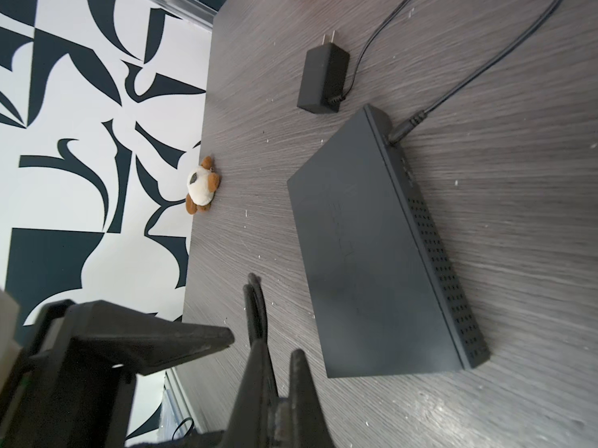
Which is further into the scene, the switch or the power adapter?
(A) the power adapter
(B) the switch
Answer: (A) the power adapter
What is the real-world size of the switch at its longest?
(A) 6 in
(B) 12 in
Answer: (A) 6 in
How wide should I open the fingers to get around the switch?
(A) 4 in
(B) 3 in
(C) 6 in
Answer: (A) 4 in
